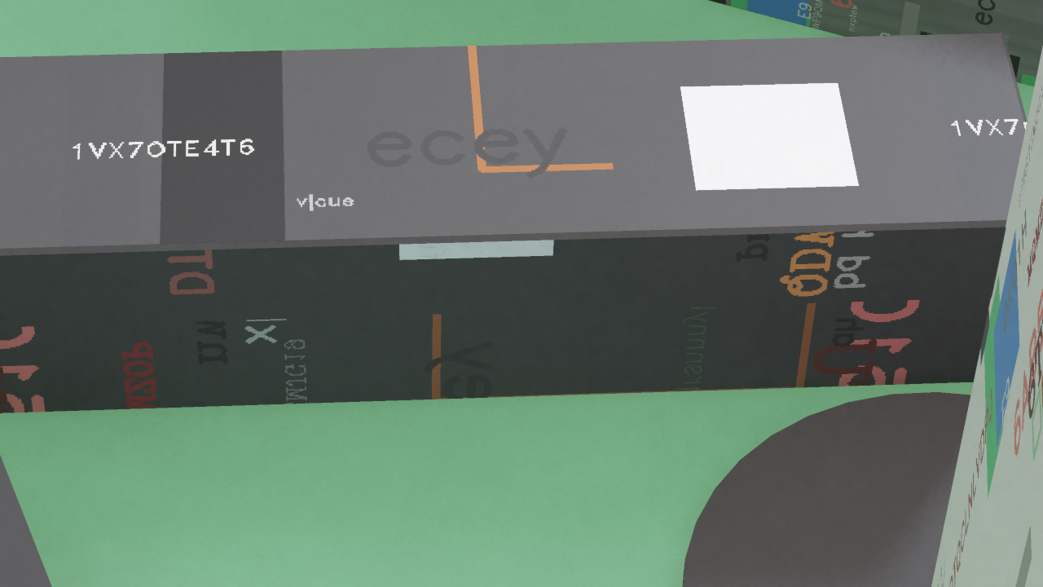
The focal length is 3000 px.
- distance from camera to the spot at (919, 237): 48.5 centimetres
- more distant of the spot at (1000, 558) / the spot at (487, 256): the spot at (487, 256)
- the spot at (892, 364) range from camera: 50.7 centimetres
